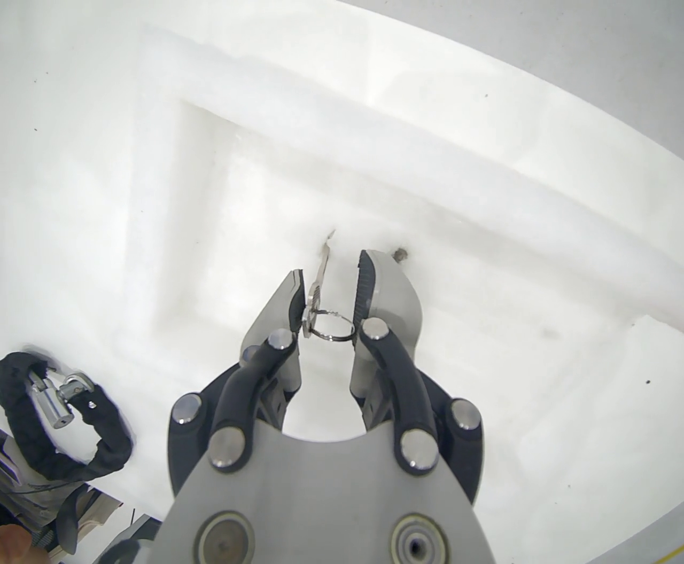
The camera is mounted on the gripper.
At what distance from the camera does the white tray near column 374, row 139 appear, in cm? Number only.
12.1

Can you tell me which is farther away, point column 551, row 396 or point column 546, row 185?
point column 551, row 396

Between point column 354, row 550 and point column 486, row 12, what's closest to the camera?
point column 354, row 550

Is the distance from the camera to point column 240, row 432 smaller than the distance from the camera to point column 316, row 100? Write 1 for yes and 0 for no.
1

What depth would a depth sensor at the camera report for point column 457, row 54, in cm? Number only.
10.5

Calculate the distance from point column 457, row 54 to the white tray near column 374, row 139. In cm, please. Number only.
5.1

